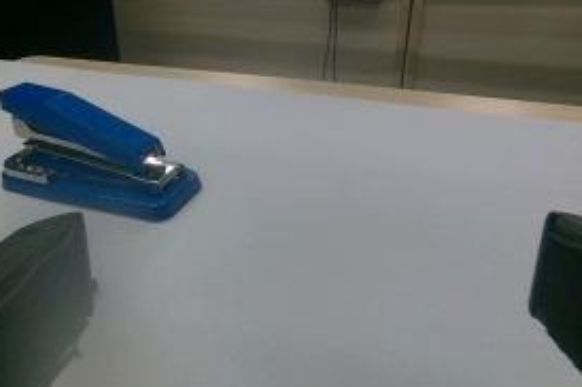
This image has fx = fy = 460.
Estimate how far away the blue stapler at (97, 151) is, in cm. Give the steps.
True size ~ 5.7 cm
Edge pixels: (86, 205), (106, 114)
Apparent size = sqrt((106 - 86)**2 + (205 - 114)**2) = 93 px
Distance from the camera = focal length * true size / apparent size = 460 * 5.7 / 93 = 28.2 cm
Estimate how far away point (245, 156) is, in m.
0.337
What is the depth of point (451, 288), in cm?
21.5
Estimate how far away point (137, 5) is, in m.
1.590
